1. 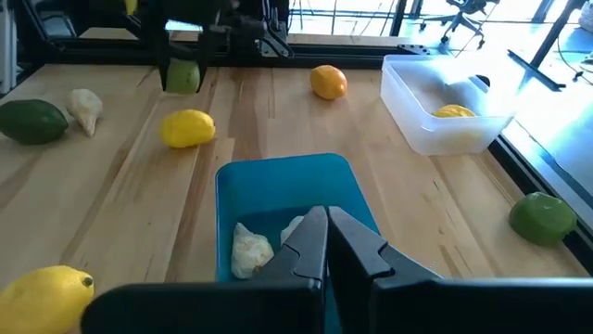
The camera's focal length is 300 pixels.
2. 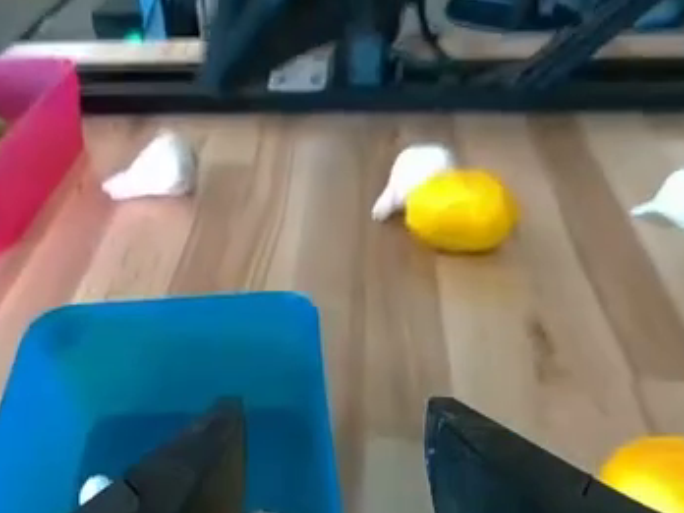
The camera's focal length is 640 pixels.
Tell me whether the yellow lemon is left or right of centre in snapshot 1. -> left
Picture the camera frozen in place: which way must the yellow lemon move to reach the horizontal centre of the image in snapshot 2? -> left
